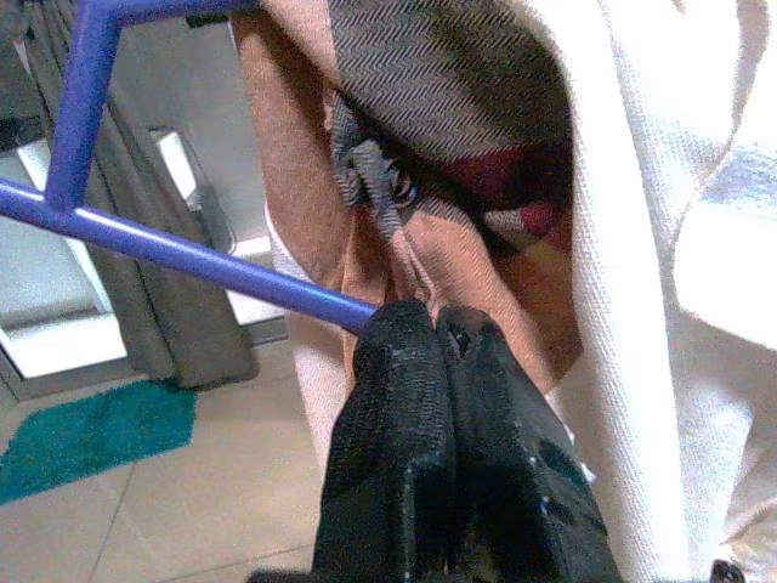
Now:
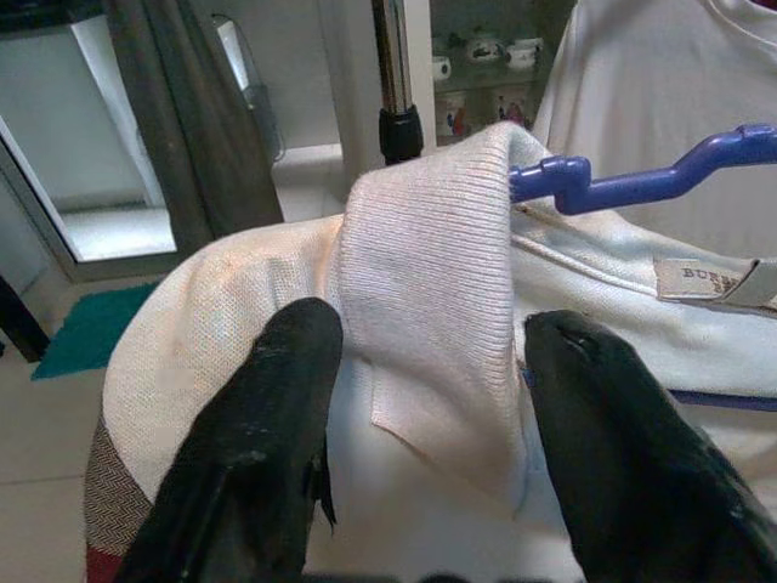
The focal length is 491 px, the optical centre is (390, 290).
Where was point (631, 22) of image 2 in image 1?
hidden
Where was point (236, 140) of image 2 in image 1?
hidden
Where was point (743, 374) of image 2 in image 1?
hidden
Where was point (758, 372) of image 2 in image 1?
hidden
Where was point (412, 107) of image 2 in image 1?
hidden
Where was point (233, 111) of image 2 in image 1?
[177, 216]
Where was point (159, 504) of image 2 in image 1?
on the gripper
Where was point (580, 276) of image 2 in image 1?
hidden
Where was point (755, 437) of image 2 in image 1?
hidden
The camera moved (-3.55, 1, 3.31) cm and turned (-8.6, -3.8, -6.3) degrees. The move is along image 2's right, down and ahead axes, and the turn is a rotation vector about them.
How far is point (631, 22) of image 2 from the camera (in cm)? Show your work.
In image 1: hidden, so can't triangulate
Depth by eye ≈ 40.8 cm
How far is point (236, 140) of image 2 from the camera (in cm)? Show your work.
In image 1: hidden, so can't triangulate
Depth by eye ≈ 101.5 cm
